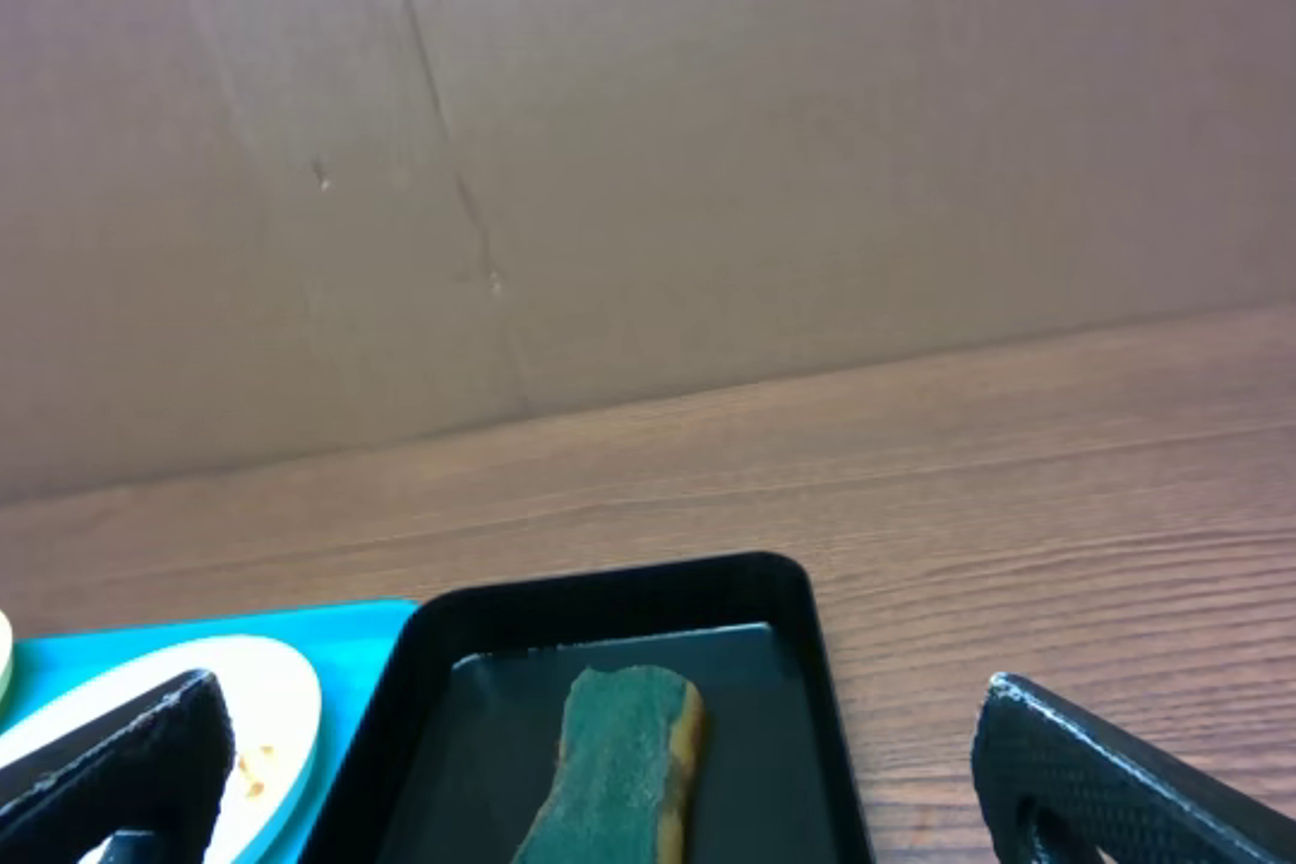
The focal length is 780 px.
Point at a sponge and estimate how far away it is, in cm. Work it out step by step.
Pixel: (613, 812)
Opposite edges: (561, 761), (691, 781)
Apparent size = sqrt((691 - 561)^2 + (781 - 761)^2) = 132 px
True size ≈ 4.8 cm
Depth = focal length * true size / apparent size = 780 * 4.8 / 132 = 28.4 cm
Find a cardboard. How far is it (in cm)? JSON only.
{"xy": [250, 231], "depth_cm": 60.5}
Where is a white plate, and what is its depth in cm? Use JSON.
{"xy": [265, 675], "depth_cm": 38.4}
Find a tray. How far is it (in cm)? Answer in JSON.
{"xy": [447, 769], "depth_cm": 32.9}
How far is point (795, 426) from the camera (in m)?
0.546
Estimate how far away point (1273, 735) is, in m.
0.265
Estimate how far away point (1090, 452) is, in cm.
43.8
